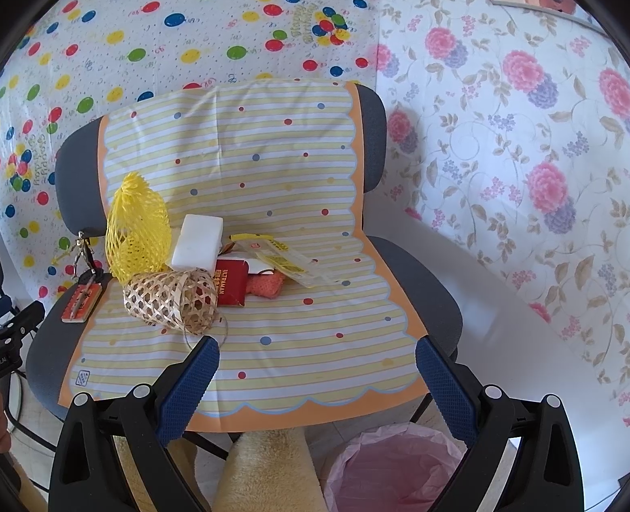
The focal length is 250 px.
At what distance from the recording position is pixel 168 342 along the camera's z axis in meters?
0.287

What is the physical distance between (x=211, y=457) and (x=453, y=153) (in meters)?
1.084

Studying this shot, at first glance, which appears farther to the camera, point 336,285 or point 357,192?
point 357,192

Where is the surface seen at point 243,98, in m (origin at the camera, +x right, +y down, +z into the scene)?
(-0.141, -0.316, 0.413)

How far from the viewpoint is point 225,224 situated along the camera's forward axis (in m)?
0.498

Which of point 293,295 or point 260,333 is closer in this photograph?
point 260,333

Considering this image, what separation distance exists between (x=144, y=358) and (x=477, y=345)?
826mm

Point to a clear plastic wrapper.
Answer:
[289,263]

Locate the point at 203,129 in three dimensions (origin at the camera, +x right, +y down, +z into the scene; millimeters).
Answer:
(-212, -245, 401)

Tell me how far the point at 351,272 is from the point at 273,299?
0.495 feet

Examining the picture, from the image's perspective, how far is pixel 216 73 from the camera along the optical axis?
48.8 centimetres

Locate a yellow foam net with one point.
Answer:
(136, 233)

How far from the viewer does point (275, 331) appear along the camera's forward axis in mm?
332

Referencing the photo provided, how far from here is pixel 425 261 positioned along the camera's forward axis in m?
0.763

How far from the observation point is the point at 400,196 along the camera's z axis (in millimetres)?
793

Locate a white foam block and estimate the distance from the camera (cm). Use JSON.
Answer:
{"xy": [198, 241], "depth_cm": 36.6}

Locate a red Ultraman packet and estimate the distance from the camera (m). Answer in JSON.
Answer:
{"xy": [233, 283], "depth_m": 0.370}

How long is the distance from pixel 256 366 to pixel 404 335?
207 mm

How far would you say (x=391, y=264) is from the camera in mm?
462

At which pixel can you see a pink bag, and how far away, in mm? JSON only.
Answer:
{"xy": [395, 472], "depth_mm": 367}

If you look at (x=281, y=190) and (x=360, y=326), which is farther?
(x=281, y=190)

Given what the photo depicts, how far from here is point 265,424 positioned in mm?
241
